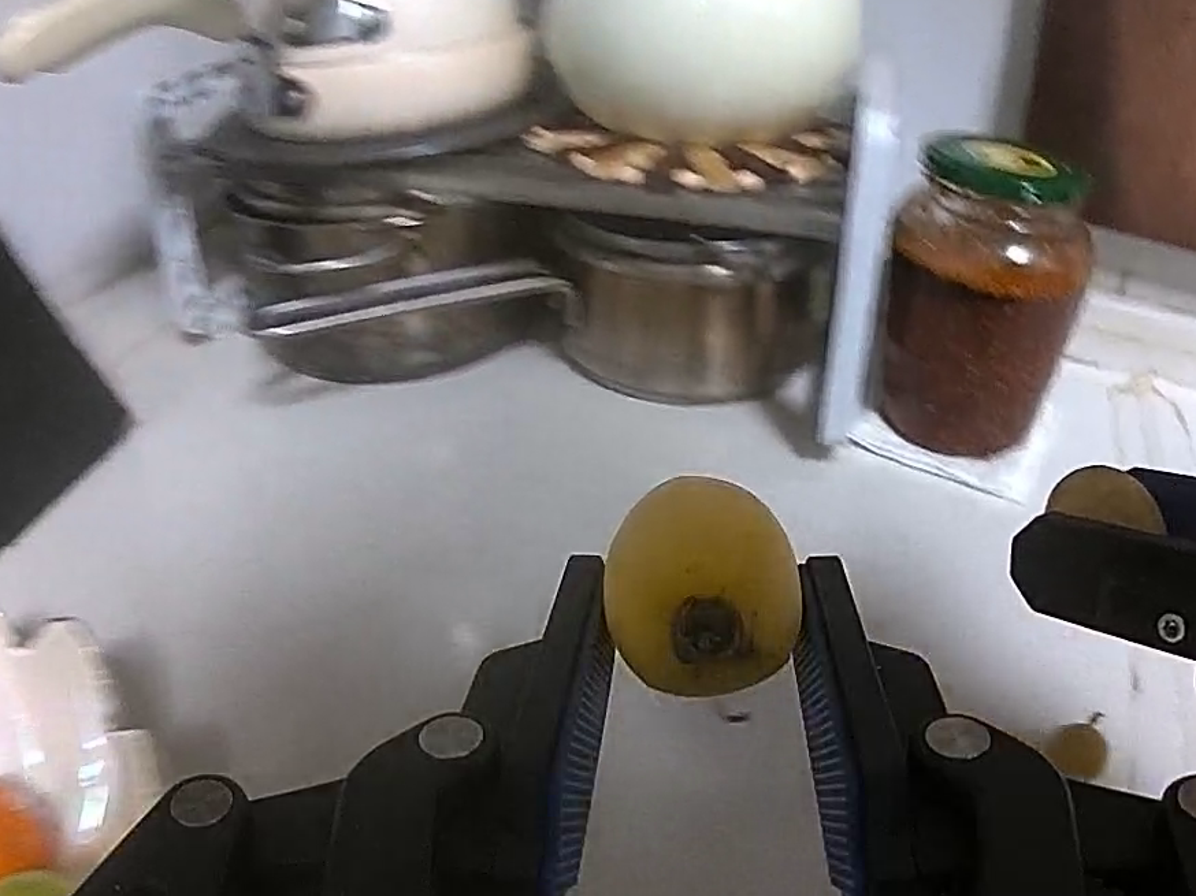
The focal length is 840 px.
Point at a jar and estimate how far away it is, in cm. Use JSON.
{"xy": [988, 274], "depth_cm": 35.0}
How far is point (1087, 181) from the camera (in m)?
0.356
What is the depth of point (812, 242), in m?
0.401
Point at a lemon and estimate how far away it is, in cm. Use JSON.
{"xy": [699, 564], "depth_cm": 11.0}
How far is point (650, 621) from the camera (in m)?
0.106
